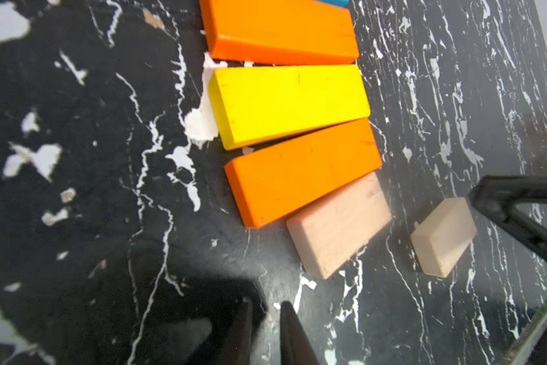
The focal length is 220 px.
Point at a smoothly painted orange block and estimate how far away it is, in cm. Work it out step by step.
Pixel: (290, 173)
Edges: (294, 138), (315, 199)
Size in pixels = sqrt((315 - 294)^2 + (199 - 138)^2) = 65 px
Actual size ≈ 2.8 cm
Depth = focal length * actual size / size in pixels = 220 * 2.8 / 65 = 9.5 cm
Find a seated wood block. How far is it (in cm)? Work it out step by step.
Pixel: (442, 237)
Edges: (423, 221), (465, 249)
Size in pixels = sqrt((465 - 423)^2 + (249 - 221)^2) = 50 px
Actual size ≈ 3.5 cm
Depth = focal length * actual size / size in pixels = 220 * 3.5 / 50 = 15.4 cm
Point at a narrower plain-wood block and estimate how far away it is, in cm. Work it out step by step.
Pixel: (332, 228)
Edges: (326, 195), (356, 250)
Size in pixels = sqrt((356 - 326)^2 + (250 - 195)^2) = 63 px
Actual size ≈ 3.0 cm
Depth = focal length * actual size / size in pixels = 220 * 3.0 / 63 = 10.5 cm
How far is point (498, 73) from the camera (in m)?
0.278
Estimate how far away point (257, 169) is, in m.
0.092
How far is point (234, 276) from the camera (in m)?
0.098
